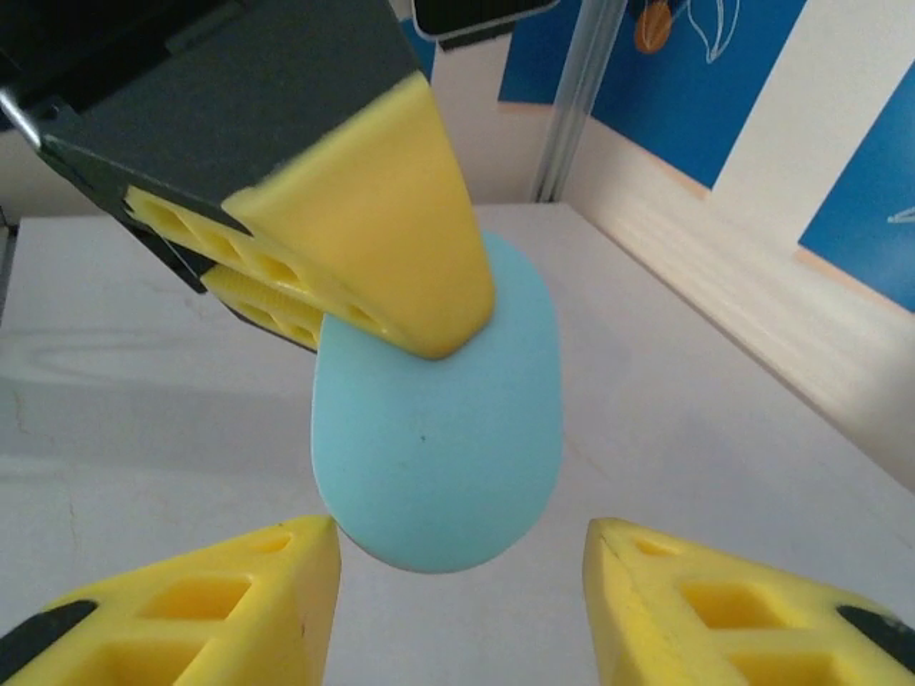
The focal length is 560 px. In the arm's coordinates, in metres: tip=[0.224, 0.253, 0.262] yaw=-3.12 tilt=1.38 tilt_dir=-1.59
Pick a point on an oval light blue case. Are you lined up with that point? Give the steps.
Oval light blue case: pixel (436, 456)
Spot straight below the gripper: (462, 544)
Offset right in the picture: about -0.008 m
Offset up in the picture: about 0.003 m
Picture right, in the arm's axes = (cos(yaw), sin(yaw)) = (cos(-3.12), sin(-3.12)) = (-1.000, -0.022)
Picture up, in the arm's axes = (-sin(yaw), cos(yaw)) = (0.022, -1.000)
Move = offset right * picture right + offset up * picture up = -0.008 * (-1.000, -0.022) + 0.003 * (0.022, -1.000) = (0.008, -0.003) m
Goal = tip + move = (0.224, 0.253) + (0.008, -0.003) = (0.232, 0.250) m
Length of the move = sqrt(0.008^2 + (-0.003)^2) = 0.009 m
Lined up (within 0.02 m)? 0.009 < 0.02, so yes
